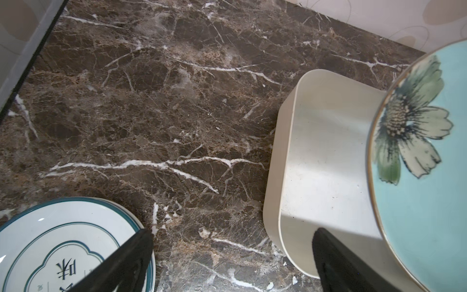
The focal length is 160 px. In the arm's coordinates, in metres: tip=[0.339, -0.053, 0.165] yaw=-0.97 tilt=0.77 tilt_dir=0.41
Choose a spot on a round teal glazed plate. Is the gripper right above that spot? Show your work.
Round teal glazed plate: at (417, 141)
Going straight down, the gripper lands at: (211, 213)
Error right in the picture ≈ 0.142 m
Error up in the picture ≈ 0.059 m
Picture right, in the arm's axes = (cos(yaw), sin(yaw)) = (cos(-0.97), sin(-0.97)) = (0.565, -0.825)
Picture up, in the arm's axes = (-sin(yaw), cos(yaw)) = (0.825, 0.565)
Move = error right × picture right + error up × picture up = 0.142 × (0.565, -0.825) + 0.059 × (0.825, 0.565) = (0.129, -0.084) m
Target = tip + move = (0.339, -0.053) + (0.129, -0.084) = (0.468, -0.137) m
Distance to move = √(0.129² + (-0.084)²) = 0.154 m
Lined up (within 0.02 m)? 0.154 ≥ 0.02, so no
